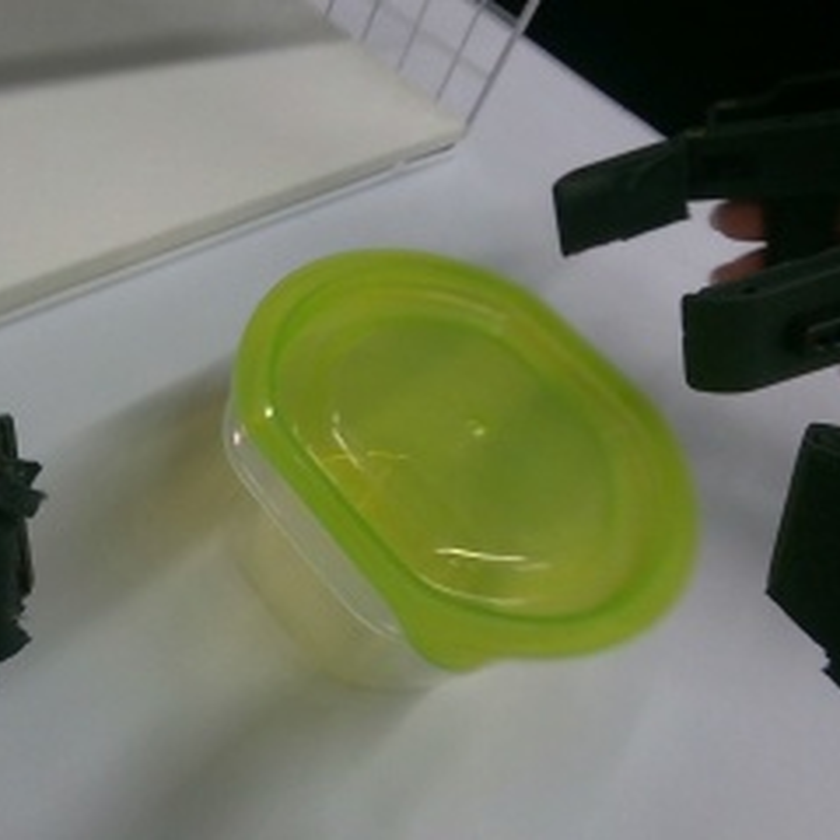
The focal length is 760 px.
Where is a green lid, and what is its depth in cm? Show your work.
Location: (470, 446)
Endpoints: (322, 259), (622, 638)
Span in the image = √((622 - 322)² + (638 - 259)²) = 483 px
True span ≈ 10.1 cm
Distance = focal length · true span / span in the image = 760 · 10.1 / 483 = 15.9 cm
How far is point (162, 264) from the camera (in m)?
0.248
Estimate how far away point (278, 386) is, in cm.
14.9
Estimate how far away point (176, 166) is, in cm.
26.2
